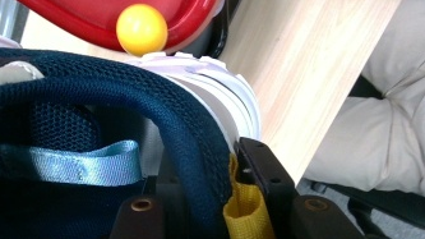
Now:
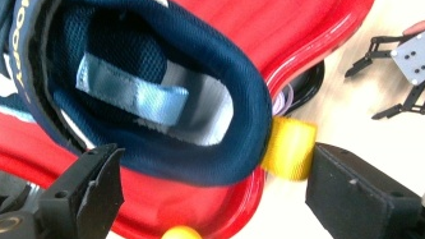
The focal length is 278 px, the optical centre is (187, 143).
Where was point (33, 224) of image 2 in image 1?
on the gripper
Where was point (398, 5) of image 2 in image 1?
out of view
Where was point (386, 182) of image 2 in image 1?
on the gripper
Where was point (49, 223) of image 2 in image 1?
on the gripper
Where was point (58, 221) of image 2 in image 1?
on the gripper
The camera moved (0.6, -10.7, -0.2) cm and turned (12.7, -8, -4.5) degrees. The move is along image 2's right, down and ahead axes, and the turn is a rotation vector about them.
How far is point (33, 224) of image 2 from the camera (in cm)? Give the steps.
In image 1: it moves with the camera, so can't triangulate
Estimated depth ~ 6.3 cm
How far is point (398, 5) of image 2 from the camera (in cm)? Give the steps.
In image 1: out of view, so can't triangulate
Estimated depth ~ 45.5 cm
